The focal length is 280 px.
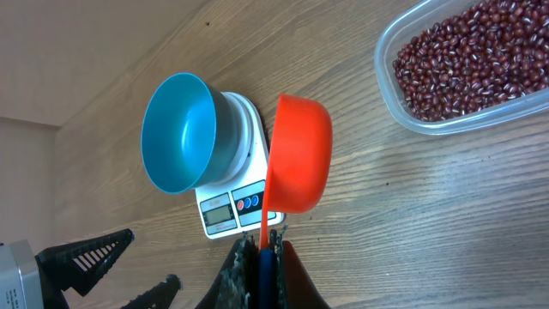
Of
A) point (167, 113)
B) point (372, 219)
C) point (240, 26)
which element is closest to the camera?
point (372, 219)

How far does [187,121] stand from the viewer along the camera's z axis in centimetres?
45.3

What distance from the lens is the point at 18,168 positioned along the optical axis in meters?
0.833

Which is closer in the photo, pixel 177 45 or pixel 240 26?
pixel 240 26

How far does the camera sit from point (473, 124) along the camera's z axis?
220mm

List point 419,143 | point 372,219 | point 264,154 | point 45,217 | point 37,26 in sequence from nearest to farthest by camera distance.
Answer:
point 419,143, point 372,219, point 264,154, point 37,26, point 45,217

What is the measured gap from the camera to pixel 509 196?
9.97 inches

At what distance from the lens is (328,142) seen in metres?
0.117

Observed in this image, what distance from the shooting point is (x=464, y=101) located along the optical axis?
0.799 feet

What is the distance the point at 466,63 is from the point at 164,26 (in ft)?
1.798

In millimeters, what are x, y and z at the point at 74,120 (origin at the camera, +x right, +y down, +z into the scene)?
(-611, -100, 850)

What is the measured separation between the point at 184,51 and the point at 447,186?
50.8cm

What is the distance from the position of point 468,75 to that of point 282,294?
0.885 ft

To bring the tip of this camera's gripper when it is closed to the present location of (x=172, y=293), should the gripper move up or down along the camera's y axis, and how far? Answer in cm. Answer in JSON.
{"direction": "down", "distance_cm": 9.2}

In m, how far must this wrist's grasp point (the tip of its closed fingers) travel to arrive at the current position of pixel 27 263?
0.197

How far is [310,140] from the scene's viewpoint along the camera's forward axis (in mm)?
112

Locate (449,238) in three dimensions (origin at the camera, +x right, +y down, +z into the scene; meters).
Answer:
(0.177, 0.085, 0.277)

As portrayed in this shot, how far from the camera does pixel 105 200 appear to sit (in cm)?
69.0

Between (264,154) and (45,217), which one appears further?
(45,217)

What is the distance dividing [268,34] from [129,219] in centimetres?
49.1

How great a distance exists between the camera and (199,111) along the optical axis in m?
0.441

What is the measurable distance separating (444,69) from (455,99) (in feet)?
0.100

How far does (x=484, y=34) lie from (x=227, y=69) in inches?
14.06

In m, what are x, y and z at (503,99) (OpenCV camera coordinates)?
(0.190, -0.044, 0.227)

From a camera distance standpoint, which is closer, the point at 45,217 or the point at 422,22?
the point at 422,22

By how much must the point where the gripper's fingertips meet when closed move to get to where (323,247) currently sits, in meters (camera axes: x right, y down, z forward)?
(0.065, 0.085, 0.257)

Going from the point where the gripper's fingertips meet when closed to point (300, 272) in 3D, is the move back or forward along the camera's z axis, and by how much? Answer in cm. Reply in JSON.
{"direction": "back", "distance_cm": 2.5}
